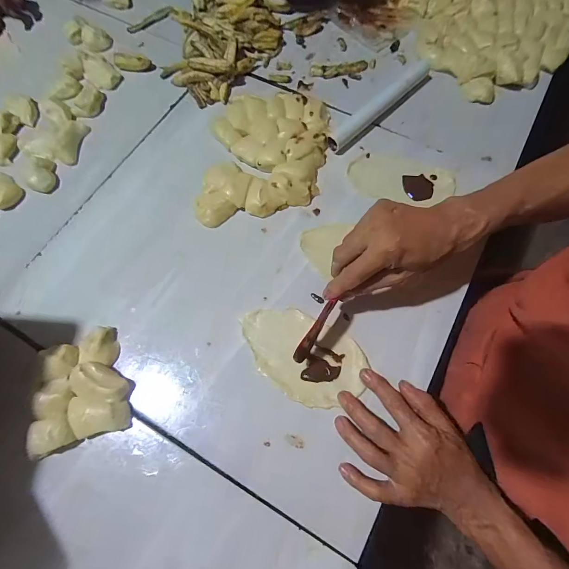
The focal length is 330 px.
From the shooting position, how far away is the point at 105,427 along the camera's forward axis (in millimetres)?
334

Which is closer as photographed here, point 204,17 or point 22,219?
point 22,219

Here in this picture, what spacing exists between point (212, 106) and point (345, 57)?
24.0 centimetres

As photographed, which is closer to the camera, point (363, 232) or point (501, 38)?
point (363, 232)

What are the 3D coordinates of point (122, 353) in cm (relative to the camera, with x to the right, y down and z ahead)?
(-18.5, 7.9, 37.3)

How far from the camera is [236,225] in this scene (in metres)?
0.434

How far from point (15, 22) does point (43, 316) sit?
56.3 centimetres

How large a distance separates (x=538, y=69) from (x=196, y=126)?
542mm

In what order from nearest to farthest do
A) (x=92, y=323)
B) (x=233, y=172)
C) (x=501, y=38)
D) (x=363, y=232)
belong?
(x=363, y=232)
(x=92, y=323)
(x=233, y=172)
(x=501, y=38)

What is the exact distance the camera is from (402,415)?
0.322 meters

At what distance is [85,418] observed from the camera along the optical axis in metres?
0.336

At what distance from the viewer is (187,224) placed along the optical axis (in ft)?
1.411

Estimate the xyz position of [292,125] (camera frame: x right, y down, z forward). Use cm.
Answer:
(1.1, -22.5, 46.6)

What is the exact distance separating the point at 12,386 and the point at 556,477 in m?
0.581

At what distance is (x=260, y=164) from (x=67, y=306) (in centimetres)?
30.4

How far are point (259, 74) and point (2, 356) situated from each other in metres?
0.557

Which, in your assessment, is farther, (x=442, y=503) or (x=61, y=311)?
(x=61, y=311)

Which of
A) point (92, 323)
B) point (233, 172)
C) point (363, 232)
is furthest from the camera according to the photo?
point (233, 172)

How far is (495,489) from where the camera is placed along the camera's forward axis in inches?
12.33

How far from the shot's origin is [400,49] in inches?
21.48

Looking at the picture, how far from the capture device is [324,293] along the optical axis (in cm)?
33.8

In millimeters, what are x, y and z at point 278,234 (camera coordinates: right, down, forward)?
(-8, -66, 430)

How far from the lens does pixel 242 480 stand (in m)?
0.326
